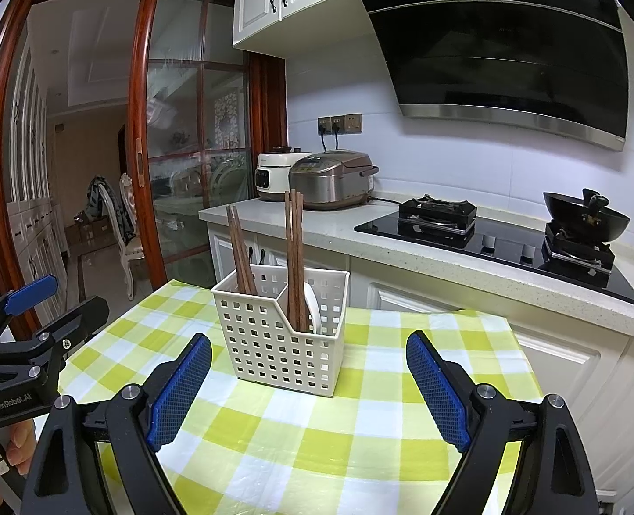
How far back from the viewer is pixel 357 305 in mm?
718

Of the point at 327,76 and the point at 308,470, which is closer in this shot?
the point at 308,470

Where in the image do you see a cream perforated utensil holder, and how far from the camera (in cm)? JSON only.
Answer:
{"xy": [282, 335], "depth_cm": 29.7}

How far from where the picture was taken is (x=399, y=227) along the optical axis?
70.6cm

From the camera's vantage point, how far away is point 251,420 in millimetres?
285

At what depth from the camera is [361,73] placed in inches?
41.09

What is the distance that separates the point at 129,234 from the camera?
2.045 meters

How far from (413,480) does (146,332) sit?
1.668ft

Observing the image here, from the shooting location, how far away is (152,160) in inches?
40.33

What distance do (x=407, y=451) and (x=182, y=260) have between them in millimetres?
1332

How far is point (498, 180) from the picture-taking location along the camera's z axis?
834 millimetres

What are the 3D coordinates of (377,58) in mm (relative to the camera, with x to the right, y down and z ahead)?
(280, -904, 966)

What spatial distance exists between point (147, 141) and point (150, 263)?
576 millimetres

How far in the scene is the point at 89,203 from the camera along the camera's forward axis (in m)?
1.617

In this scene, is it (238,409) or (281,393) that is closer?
(238,409)

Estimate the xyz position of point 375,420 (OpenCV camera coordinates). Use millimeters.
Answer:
(73, 198, 282)

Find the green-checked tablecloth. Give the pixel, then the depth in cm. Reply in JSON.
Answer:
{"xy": [330, 449], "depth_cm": 24.7}

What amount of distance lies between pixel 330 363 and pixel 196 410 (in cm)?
19.1
